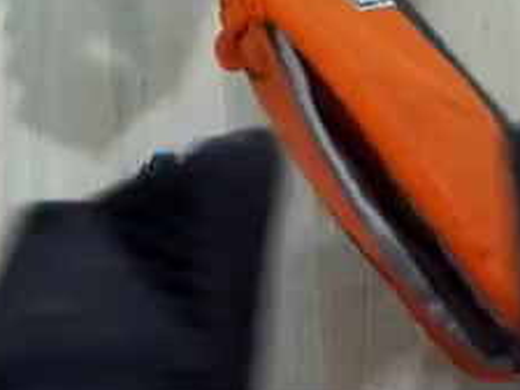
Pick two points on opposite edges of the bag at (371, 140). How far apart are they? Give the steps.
True size: about 7.6 cm
Edge pixels: (313, 187), (460, 69)
Size in the image = sqrt((460 - 313)^2 + (187 - 69)^2) = 189 px
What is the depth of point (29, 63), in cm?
47.9
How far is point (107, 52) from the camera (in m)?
0.465
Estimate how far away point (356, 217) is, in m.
0.307
